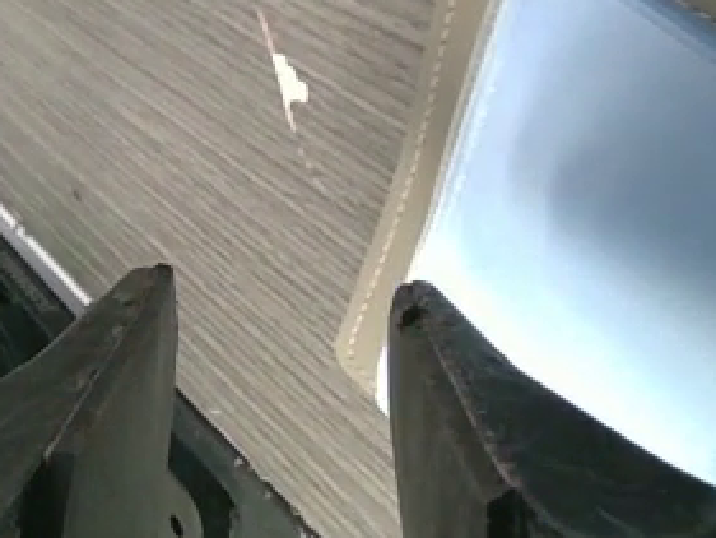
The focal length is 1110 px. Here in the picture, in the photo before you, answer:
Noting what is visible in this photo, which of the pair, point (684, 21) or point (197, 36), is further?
point (197, 36)

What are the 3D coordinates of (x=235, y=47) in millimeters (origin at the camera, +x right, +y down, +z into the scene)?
(-24, -44, 214)

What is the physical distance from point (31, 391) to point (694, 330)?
83 mm

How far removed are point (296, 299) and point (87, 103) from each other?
8.4 cm

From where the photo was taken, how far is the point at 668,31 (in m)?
0.132

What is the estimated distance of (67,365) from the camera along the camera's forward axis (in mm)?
106

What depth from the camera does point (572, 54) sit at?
0.142 metres

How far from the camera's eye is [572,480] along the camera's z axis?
3.18 inches

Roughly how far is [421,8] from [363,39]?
1.6 centimetres

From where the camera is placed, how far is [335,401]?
22.7cm

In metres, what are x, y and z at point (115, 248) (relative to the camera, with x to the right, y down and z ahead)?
(-0.062, -0.006, 0.282)

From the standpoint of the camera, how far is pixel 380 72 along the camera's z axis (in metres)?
0.184

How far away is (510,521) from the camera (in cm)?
6.8

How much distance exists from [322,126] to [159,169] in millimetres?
64

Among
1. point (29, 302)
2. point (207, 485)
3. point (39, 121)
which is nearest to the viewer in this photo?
point (207, 485)

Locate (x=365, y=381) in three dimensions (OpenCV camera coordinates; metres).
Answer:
(0.001, 0.021, 0.213)

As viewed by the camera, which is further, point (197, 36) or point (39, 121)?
point (39, 121)

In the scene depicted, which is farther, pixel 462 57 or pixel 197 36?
pixel 197 36

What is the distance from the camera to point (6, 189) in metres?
0.327

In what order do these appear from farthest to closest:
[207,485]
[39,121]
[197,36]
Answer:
[39,121] > [207,485] > [197,36]

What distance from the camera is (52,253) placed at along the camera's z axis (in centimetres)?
31.4

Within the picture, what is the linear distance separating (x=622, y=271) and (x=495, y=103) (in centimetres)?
2.9
